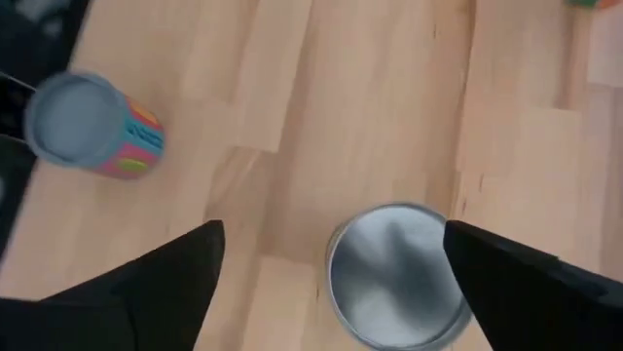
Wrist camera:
A gripper closing on the teal-and-pink can at pixel (92, 127) needs an opening of about 6 cm.
Measured from the camera, the silver-topped can at pixel (395, 281) is 14 cm away.
The silver-topped can at pixel (395, 281) and the teal-and-pink can at pixel (92, 127) are 21 cm apart.
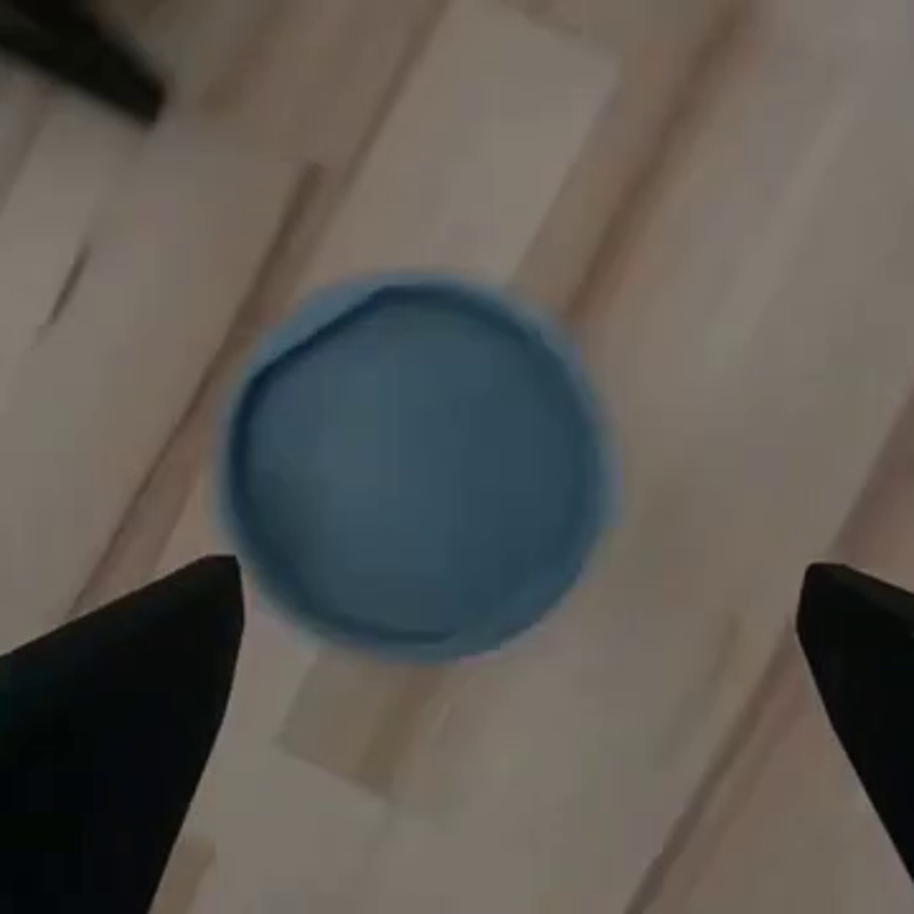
A gripper closing on the can needs an opening of about 6 cm.
Measured from the camera, the can is 14 cm away.
